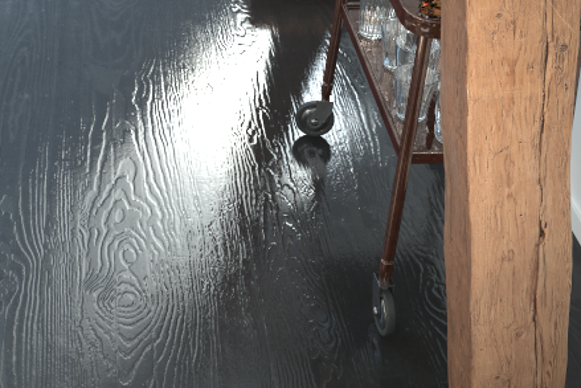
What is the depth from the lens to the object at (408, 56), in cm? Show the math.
Opposite edges: (407, 30), (407, 79)
Real size parallel to the image plane ≈ 10.2 cm
Size in the image = 79 − 30 = 49 px
Focal length ≈ 1170 px
Distance from the camera = focal length × real size ÷ size in the image = 1170 × 10.2 ÷ 49 = 243.6 cm
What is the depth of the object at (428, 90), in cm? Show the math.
Opposite edges: (402, 64), (402, 120)
Real size parallel to the image plane ≈ 11.6 cm
Size in the image = 120 − 64 = 56 px
Distance from the camera = focal length × real size ÷ size in the image = 1170 × 11.6 ÷ 56 = 242.4 cm
